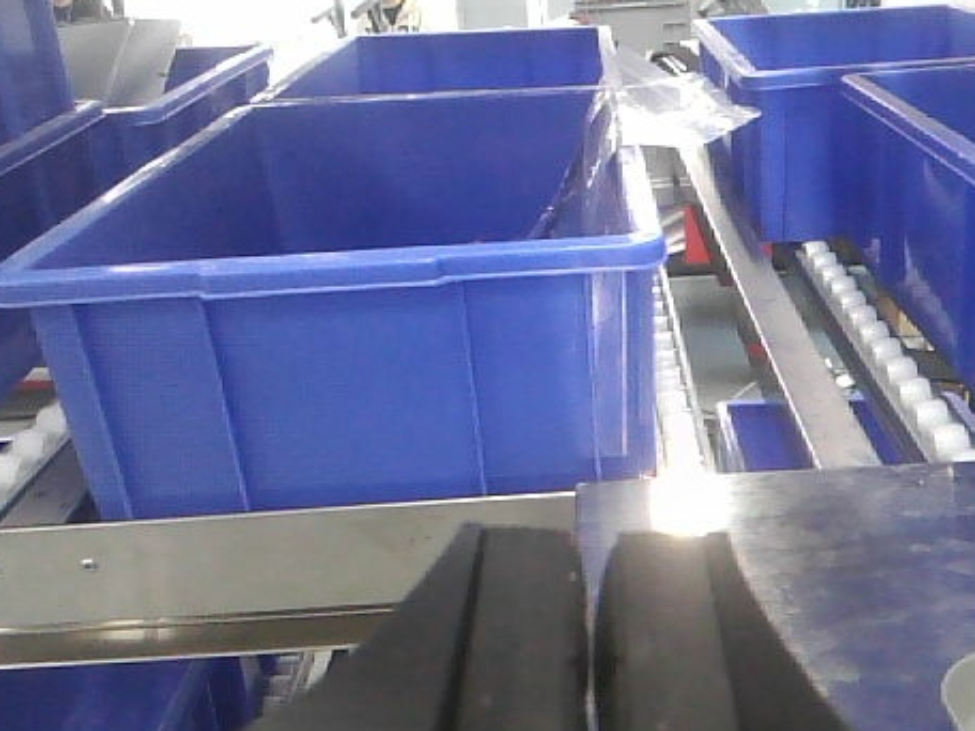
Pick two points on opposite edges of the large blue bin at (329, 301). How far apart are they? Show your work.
Real span ≈ 32.8 cm
Edge pixels: (35, 321), (650, 281)
Span in pixels = √((650 - 35)² + (321 - 281)²) = 616 px
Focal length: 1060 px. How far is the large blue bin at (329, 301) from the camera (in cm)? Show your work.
Depth = focal length × real span / span in pixels = 1060 × 32.8 / 616 = 56.4 cm
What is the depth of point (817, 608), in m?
0.452
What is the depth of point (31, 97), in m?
0.898
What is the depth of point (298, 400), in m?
0.592
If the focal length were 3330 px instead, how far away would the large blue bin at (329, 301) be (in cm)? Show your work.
Depth = focal length × real span / span in pixels = 3330 × 32.8 / 616 = 177.3 cm
